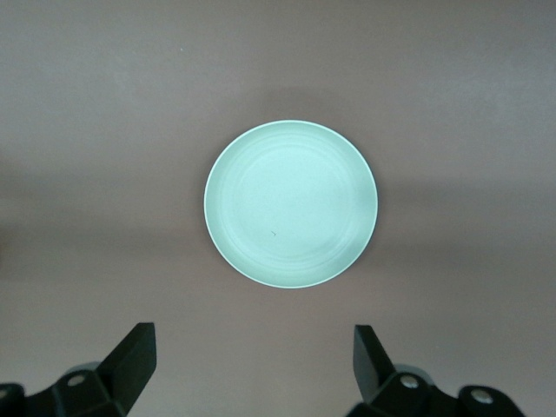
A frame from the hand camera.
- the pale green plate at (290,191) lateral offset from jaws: Right: 1.1 in.
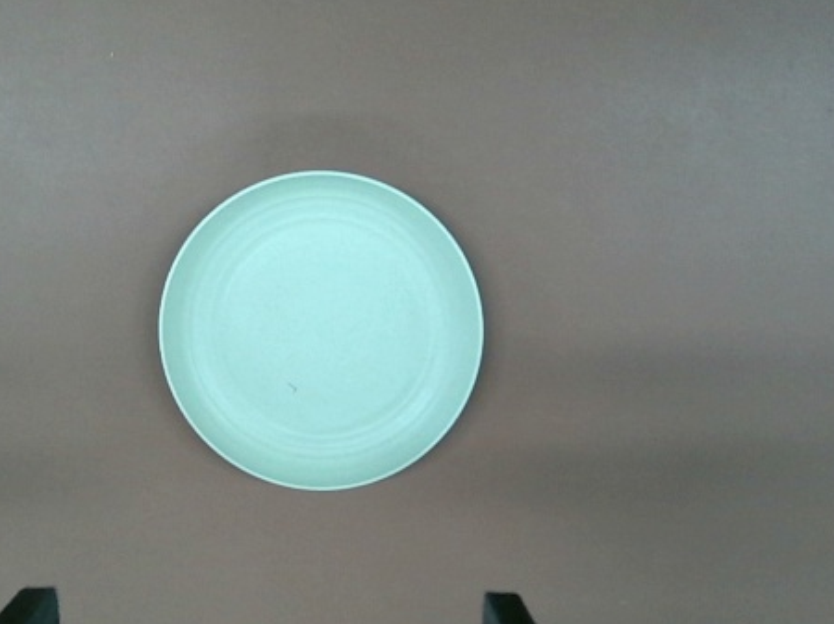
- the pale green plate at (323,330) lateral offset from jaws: Right: 0.5 in.
